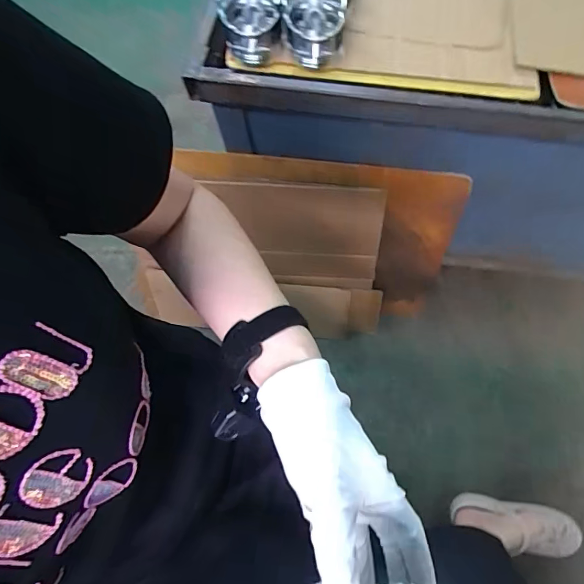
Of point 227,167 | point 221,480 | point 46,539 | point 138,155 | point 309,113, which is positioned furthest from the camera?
point 227,167

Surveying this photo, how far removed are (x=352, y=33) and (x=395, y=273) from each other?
0.494 m

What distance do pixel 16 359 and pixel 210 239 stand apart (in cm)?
17.7

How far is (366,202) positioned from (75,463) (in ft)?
2.242

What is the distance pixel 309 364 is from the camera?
275 millimetres

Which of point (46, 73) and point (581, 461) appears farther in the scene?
point (581, 461)

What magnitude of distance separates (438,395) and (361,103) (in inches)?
31.40

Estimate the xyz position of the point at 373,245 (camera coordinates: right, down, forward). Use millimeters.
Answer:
(188, -101, 906)

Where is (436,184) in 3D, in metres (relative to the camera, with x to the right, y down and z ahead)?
(0.271, -0.198, 0.737)

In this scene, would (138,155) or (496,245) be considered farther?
(496,245)

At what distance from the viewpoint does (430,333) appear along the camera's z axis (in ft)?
3.578

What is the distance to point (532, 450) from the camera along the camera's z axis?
0.950 metres

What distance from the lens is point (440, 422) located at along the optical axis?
1066 millimetres

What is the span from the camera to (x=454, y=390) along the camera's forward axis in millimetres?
1061

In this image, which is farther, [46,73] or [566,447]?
[566,447]

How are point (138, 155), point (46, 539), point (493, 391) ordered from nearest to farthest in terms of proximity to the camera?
1. point (46, 539)
2. point (138, 155)
3. point (493, 391)

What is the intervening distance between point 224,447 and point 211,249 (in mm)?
196

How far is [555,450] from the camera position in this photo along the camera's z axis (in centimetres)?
93.8

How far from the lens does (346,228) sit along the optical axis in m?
0.872

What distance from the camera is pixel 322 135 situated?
70.4 centimetres

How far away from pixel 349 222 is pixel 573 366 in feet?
2.349

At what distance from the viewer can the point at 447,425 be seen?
1.056 metres

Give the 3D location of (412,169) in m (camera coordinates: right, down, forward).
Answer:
(0.219, -0.217, 0.721)
